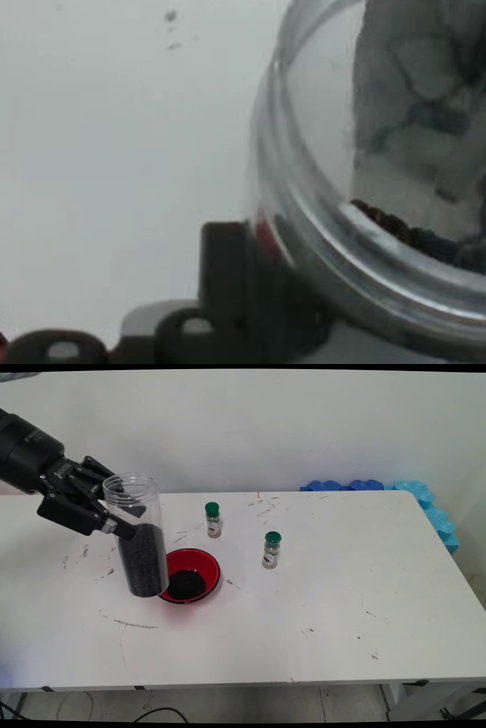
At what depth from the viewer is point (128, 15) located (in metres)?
0.609

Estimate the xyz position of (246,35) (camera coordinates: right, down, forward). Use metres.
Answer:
(0.002, -0.082, 0.622)

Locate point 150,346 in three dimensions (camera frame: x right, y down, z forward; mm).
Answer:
(-12, 22, 149)

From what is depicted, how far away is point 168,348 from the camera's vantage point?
139mm

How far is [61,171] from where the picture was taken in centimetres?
55.6

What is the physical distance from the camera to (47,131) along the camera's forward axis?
1.852 ft

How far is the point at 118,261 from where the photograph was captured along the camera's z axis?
0.542 meters

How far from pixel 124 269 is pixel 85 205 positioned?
39mm

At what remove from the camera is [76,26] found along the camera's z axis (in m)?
0.597

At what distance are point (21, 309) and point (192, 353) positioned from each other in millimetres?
396

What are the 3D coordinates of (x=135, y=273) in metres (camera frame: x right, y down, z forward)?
(-0.052, 0.044, 0.542)

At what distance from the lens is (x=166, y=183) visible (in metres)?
0.568

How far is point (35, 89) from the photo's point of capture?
0.573m

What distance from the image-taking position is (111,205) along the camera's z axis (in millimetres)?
555
